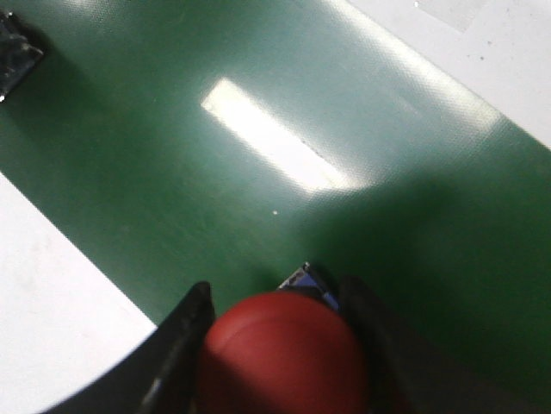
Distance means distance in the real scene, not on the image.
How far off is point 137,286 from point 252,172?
67mm

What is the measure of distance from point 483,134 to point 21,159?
192mm

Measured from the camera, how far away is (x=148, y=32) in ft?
0.606

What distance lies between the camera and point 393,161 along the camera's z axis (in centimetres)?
16.2

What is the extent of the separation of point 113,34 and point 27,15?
4.5cm

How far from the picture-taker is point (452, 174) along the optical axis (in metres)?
0.157

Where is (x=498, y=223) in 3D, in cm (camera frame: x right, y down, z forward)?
(8.1, 0.9, 15.3)

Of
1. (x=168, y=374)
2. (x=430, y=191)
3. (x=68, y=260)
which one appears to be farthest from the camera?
(x=68, y=260)

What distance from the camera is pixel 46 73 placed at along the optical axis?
0.193 metres

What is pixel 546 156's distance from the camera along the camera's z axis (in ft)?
0.490

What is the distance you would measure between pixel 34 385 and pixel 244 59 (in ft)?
0.797

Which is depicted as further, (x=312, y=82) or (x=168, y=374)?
(x=312, y=82)

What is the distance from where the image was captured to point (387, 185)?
0.162 meters

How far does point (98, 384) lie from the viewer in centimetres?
7.0

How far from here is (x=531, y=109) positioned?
216 mm

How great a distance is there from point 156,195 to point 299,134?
6.6 cm

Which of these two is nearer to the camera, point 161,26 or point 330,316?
point 330,316

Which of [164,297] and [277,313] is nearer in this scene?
[277,313]

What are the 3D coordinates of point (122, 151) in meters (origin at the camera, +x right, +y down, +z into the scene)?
(-0.065, -0.020, 0.185)

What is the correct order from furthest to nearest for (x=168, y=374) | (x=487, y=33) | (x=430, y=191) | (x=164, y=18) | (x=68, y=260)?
(x=68, y=260) → (x=487, y=33) → (x=164, y=18) → (x=430, y=191) → (x=168, y=374)

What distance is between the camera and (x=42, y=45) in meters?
0.194

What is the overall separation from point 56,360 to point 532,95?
0.312 m

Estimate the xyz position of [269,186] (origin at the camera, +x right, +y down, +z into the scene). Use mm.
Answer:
(-1, -4, 171)
